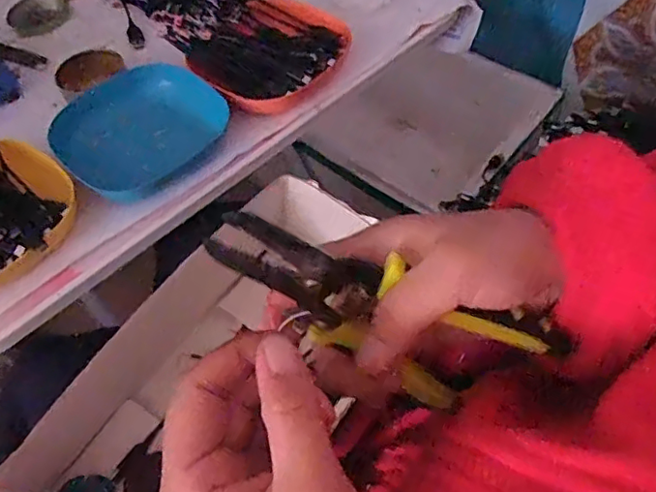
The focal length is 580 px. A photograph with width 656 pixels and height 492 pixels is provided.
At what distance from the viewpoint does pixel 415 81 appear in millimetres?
1038

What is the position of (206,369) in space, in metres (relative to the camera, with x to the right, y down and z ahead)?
(-0.045, 0.046, 0.215)

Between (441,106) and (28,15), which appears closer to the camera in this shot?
(28,15)

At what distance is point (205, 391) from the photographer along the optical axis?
0.212 meters

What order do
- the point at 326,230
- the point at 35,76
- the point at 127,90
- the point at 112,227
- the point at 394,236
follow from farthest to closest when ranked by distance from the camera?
the point at 35,76, the point at 127,90, the point at 112,227, the point at 326,230, the point at 394,236

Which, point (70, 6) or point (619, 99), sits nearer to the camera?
point (70, 6)

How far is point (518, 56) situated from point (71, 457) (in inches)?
34.15

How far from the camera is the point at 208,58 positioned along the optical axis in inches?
20.92

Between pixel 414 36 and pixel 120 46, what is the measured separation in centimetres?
30.7

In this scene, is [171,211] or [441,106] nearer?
[171,211]

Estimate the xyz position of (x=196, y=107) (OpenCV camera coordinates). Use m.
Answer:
(-0.115, -0.122, 0.506)

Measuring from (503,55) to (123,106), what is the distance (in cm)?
67.2

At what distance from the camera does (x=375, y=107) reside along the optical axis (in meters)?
1.080

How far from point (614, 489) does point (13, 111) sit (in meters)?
0.574

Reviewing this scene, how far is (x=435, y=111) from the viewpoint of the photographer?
1062 millimetres

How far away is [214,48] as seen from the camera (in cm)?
53.2

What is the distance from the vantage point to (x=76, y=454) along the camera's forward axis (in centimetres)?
37.7

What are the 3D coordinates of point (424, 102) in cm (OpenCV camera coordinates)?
(17.6, -26.3, 105.7)

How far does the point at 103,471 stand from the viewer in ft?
1.265

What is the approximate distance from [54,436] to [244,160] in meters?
0.261

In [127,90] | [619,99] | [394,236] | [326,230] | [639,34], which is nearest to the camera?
[394,236]

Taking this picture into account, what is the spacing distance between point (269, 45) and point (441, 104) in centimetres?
58.3

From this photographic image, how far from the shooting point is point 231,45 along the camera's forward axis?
530mm
